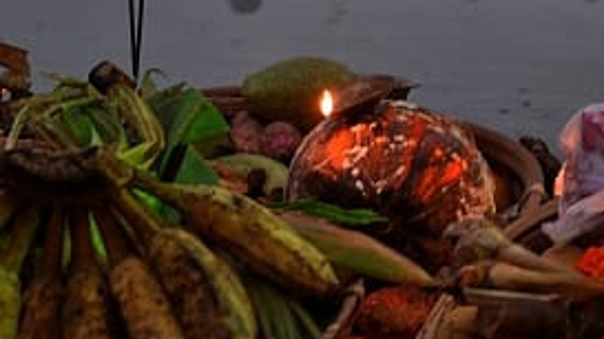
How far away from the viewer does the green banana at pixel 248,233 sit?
~44.0in
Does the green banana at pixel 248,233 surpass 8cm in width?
No
